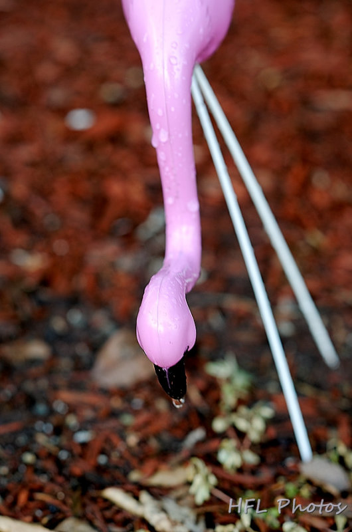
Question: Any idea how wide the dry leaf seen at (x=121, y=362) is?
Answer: Approximately 6.0 cm

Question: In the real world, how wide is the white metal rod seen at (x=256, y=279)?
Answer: Approximately 1.1 cm

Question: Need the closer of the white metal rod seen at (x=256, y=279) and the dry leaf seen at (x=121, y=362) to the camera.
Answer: The white metal rod

